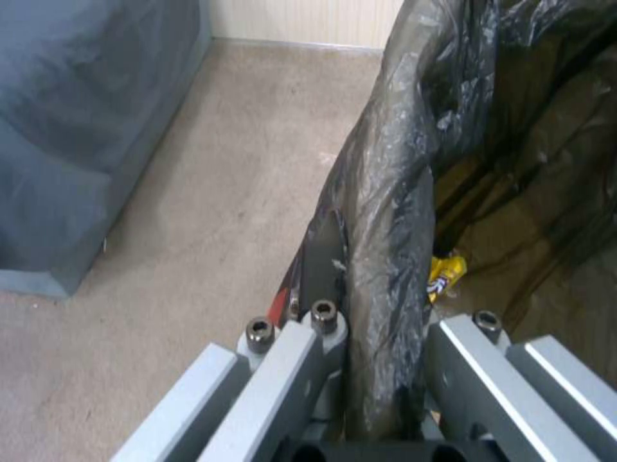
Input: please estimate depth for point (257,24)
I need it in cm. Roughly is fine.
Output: Roughly 100 centimetres from the viewpoint.
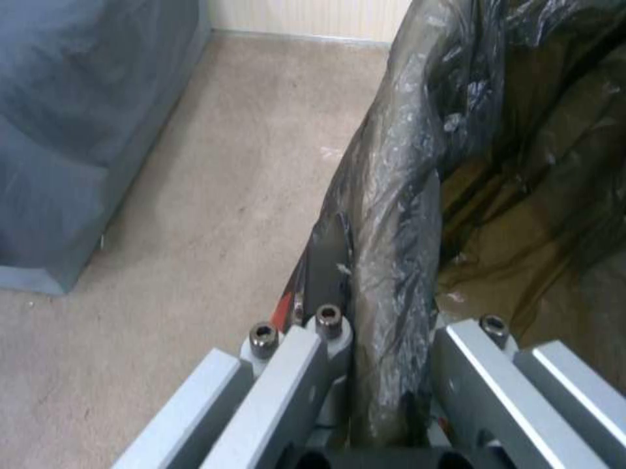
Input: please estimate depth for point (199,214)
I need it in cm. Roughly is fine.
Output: Roughly 66 centimetres from the viewpoint.
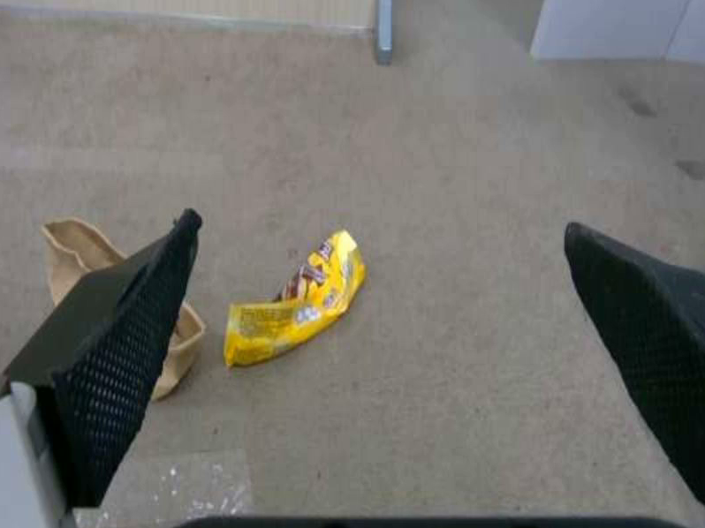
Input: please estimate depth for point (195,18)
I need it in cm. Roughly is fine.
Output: Roughly 98 centimetres from the viewpoint.
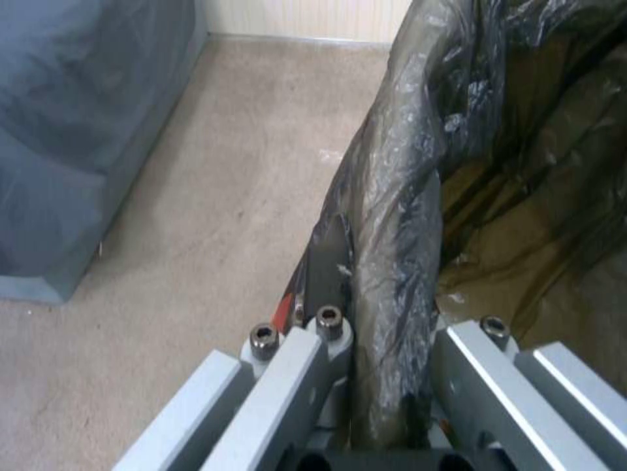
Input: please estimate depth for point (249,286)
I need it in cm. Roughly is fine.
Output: Roughly 58 centimetres from the viewpoint.
